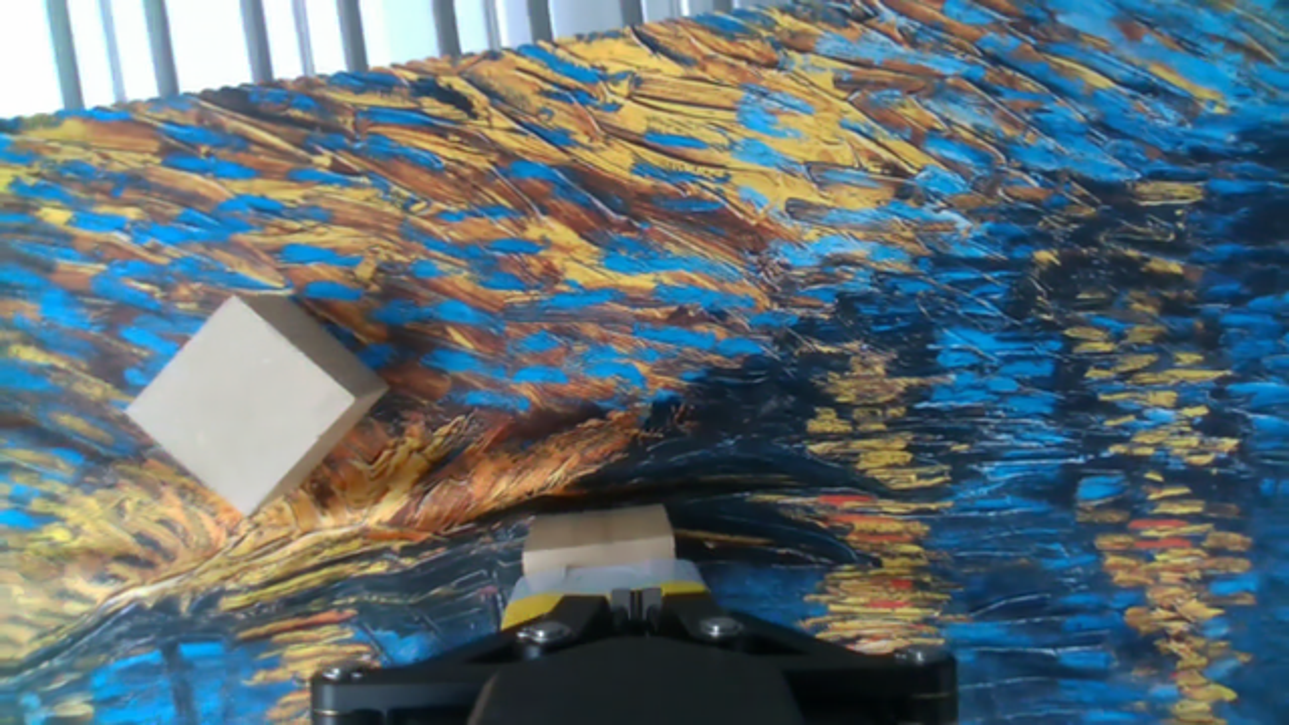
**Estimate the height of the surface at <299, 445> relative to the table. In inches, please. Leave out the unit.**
2.3

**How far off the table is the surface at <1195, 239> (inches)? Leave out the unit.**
0.0

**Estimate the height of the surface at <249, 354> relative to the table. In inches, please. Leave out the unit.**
2.3

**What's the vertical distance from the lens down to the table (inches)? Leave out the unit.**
15.7

